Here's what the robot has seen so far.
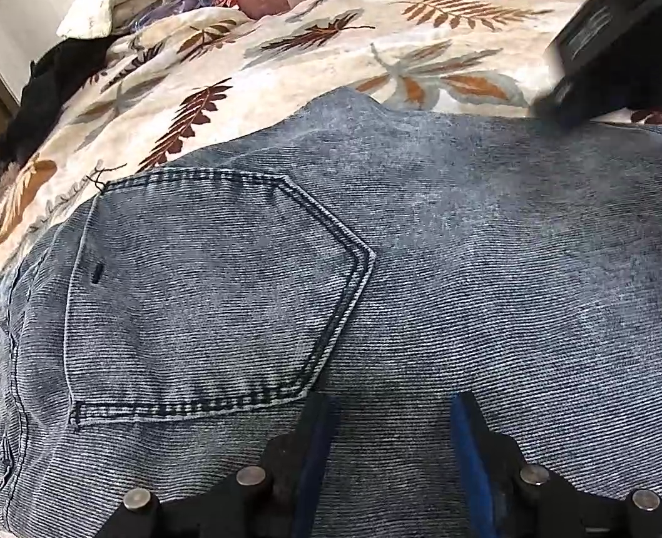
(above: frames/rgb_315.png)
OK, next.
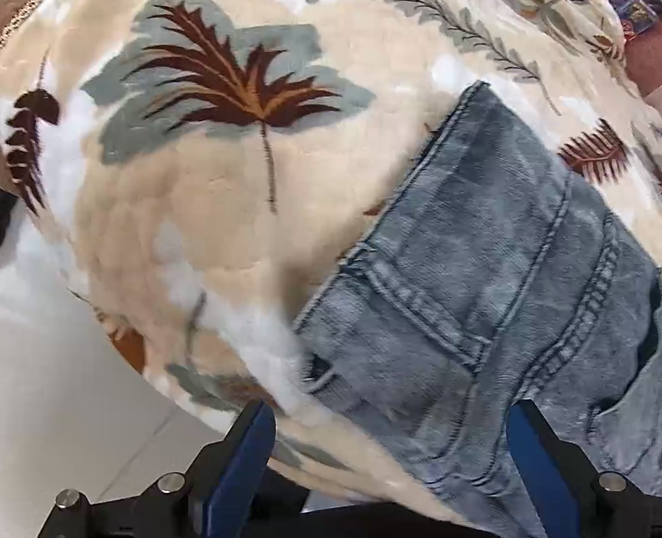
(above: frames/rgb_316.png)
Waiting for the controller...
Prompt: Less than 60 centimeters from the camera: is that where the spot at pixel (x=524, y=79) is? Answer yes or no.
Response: Yes

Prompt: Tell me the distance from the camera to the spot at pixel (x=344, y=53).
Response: Approximately 20.0 centimeters

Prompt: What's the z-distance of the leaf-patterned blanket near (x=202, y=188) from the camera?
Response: Approximately 14.3 centimeters

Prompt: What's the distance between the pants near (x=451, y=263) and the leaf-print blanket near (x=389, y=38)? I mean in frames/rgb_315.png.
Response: Approximately 29.0 centimeters

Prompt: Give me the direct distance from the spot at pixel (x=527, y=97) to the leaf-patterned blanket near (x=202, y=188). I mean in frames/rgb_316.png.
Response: Approximately 25.4 centimeters

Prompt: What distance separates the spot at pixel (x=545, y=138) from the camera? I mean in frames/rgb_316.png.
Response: Approximately 24.8 centimeters

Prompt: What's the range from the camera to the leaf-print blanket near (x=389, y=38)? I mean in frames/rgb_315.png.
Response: Approximately 32.3 centimeters

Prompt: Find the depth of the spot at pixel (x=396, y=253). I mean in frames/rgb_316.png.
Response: Approximately 14.4 centimeters

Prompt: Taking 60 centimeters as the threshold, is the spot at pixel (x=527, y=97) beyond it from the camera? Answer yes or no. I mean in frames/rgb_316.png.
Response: No

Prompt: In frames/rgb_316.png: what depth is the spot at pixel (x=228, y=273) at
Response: Approximately 14.2 centimeters

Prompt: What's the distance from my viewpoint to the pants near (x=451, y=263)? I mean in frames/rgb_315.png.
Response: Approximately 13.7 centimeters

